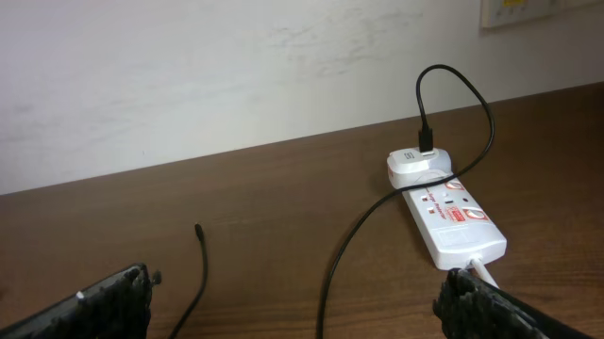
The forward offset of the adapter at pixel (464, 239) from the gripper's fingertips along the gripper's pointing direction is sixteen centimetres.
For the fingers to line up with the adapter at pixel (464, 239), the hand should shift fifteen centimetres right.
